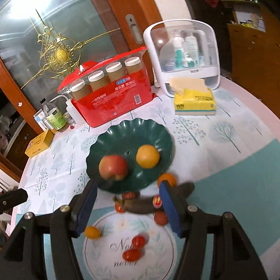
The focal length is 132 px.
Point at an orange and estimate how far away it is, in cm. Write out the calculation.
Position in the image: (147, 156)
Edge pixels: (144, 168), (152, 145)
Span in pixels = √((152 − 144)² + (168 − 145)²) = 24 px
Physical span ≈ 5.4 cm
Distance from the camera = focal length × physical span ÷ span in pixels = 132 × 5.4 ÷ 24 = 29.7 cm
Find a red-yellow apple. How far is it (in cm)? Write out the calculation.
Position in the image: (113, 167)
Edge pixels: (98, 167), (127, 167)
Span in pixels = 127 − 98 = 29 px
Physical span ≈ 6.6 cm
Distance from the camera = focal length × physical span ÷ span in pixels = 132 × 6.6 ÷ 29 = 30.0 cm
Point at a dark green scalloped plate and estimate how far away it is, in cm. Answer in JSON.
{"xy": [127, 133], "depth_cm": 40.8}
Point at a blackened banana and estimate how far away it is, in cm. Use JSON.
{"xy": [138, 205], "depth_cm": 22.7}
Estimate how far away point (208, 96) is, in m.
0.319
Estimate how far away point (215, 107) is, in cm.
31.4
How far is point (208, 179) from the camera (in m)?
0.238
